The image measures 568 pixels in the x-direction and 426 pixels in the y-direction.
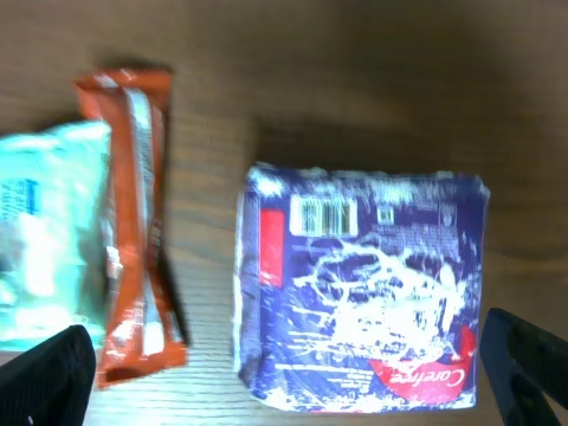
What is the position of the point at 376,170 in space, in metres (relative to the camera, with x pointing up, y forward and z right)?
(0.027, 0.249, 0.060)

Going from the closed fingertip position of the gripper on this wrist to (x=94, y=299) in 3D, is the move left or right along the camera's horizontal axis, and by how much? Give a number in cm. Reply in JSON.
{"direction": "left", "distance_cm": 10.0}

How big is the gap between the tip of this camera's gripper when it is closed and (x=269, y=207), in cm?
10.2

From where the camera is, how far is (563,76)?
10.40 inches

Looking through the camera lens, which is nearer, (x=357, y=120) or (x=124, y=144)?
(x=124, y=144)

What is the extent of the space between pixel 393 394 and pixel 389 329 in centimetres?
3.9

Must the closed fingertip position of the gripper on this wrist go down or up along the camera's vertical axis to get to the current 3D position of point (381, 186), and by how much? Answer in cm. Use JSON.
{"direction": "up", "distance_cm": 4.8}

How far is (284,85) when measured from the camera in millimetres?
238

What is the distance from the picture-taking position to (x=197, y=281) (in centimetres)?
23.7

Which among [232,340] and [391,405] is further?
[232,340]

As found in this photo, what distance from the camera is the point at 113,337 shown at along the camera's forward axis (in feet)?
0.660

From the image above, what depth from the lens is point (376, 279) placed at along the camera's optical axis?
0.185 metres

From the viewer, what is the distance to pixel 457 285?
0.636 feet

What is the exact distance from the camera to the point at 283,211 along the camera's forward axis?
189mm

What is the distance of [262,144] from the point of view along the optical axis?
238 millimetres

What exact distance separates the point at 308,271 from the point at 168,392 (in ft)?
0.424

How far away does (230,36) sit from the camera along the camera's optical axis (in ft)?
0.762

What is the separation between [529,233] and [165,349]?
25.0 centimetres

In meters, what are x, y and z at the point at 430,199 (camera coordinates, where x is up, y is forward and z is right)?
(0.007, 0.195, 0.074)

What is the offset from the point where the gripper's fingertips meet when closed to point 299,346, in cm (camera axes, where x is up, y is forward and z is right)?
(-3.1, 9.5, 1.0)

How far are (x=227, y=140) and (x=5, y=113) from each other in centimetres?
12.9

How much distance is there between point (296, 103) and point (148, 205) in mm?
109

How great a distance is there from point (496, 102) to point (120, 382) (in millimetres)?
292

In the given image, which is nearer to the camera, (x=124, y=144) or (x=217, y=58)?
(x=124, y=144)

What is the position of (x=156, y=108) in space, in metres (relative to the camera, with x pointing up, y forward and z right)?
(0.059, 0.214, -0.072)
